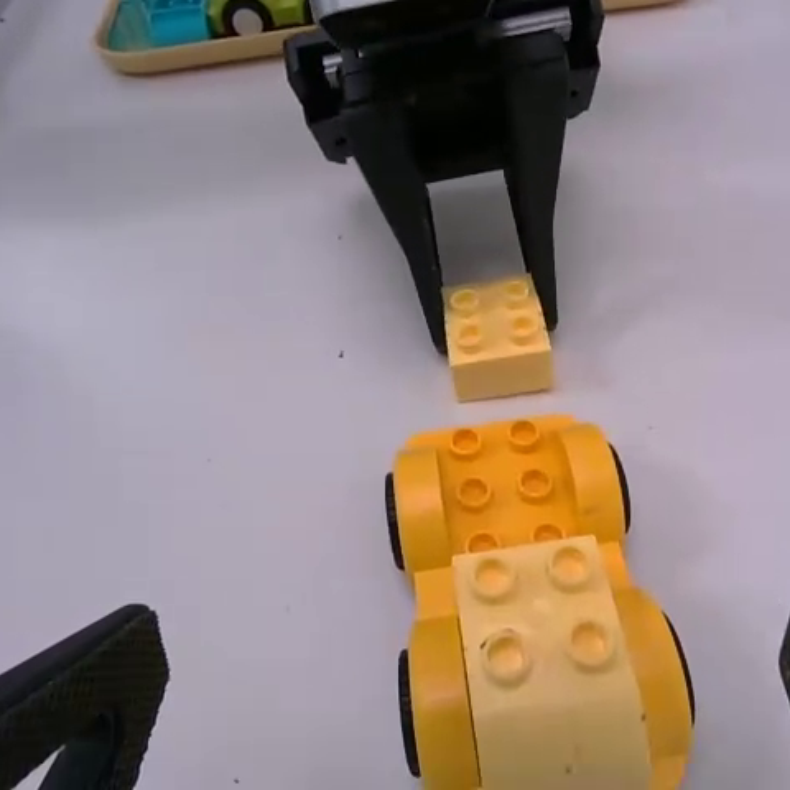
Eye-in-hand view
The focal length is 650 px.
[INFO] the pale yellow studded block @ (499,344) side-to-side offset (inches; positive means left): -0.4
